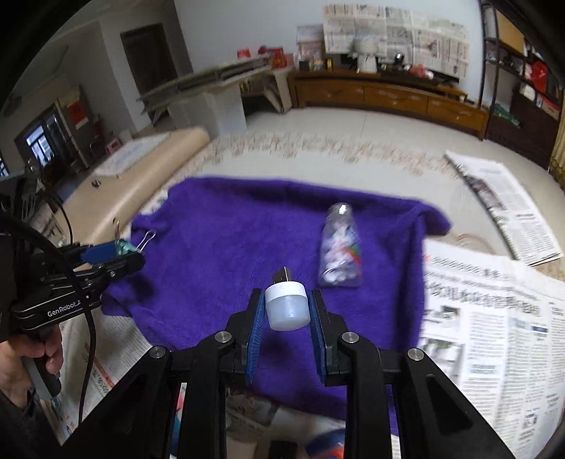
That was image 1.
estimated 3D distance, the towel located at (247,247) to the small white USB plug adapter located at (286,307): 6 inches
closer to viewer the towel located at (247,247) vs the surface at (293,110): the towel located at (247,247)
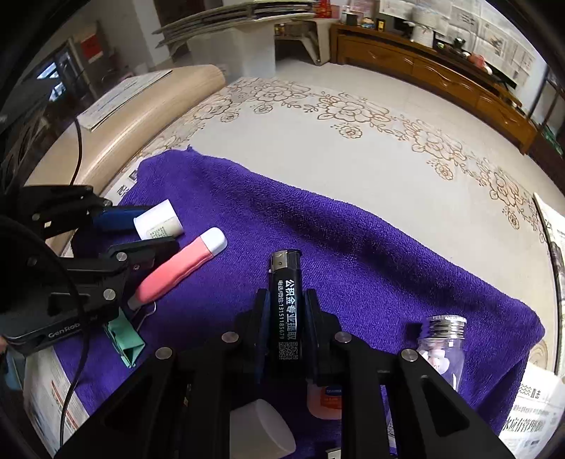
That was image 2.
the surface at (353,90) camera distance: 42 inches
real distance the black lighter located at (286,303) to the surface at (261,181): 3 inches
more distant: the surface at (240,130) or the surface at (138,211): the surface at (240,130)
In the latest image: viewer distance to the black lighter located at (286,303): 5 inches
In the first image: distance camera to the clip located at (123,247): 7 inches
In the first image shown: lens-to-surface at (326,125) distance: 58 inches
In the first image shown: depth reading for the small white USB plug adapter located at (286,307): 4 inches
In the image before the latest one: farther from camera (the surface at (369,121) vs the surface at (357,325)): the surface at (369,121)
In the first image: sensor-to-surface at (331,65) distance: 55 inches
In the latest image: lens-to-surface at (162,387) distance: 2 inches
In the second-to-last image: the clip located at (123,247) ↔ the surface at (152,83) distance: 167 inches
